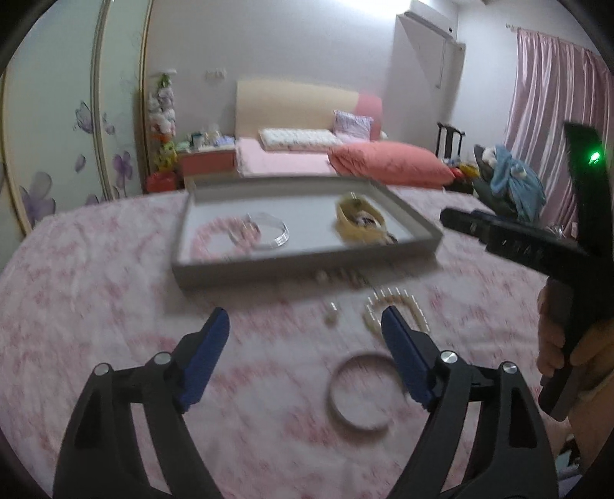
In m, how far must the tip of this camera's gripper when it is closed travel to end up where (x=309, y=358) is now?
0.060

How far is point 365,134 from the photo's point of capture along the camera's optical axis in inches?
81.86

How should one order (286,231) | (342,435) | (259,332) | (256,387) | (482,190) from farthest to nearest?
1. (482,190)
2. (286,231)
3. (259,332)
4. (256,387)
5. (342,435)

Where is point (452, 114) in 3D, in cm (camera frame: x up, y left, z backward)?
(178.9, -191.8, -227.9)

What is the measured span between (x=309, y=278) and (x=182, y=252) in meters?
0.136

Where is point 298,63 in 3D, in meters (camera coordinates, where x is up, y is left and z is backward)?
(1.703, 0.070, -1.651)

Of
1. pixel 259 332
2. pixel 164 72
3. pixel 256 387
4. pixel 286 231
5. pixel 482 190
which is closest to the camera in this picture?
pixel 256 387

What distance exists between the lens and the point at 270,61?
157.7cm

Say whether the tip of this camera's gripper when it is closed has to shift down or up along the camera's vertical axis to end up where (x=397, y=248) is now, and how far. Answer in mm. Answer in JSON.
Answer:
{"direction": "up", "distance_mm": 37}

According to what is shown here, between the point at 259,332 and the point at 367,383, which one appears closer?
the point at 367,383

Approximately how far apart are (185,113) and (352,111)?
5.205 feet

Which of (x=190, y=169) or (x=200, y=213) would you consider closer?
(x=200, y=213)

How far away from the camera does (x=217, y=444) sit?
0.340 ft

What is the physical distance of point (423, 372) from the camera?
0.068 metres

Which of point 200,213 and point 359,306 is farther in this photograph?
point 200,213

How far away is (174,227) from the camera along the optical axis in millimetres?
285

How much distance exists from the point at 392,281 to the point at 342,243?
0.079 metres

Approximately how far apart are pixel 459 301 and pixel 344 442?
0.204m

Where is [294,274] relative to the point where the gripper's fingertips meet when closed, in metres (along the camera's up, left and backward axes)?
(0.012, 0.011, -0.100)

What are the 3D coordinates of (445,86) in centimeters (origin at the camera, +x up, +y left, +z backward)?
(213.9, -181.2, -210.2)

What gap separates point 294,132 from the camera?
186.3 cm

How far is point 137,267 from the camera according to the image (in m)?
0.216

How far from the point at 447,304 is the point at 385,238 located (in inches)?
4.83

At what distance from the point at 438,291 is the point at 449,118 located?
3.261 m

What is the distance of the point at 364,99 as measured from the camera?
77.83 inches

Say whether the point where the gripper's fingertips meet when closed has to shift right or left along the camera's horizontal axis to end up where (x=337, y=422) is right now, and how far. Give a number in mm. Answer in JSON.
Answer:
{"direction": "right", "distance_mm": 21}

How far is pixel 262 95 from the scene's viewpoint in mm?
1711
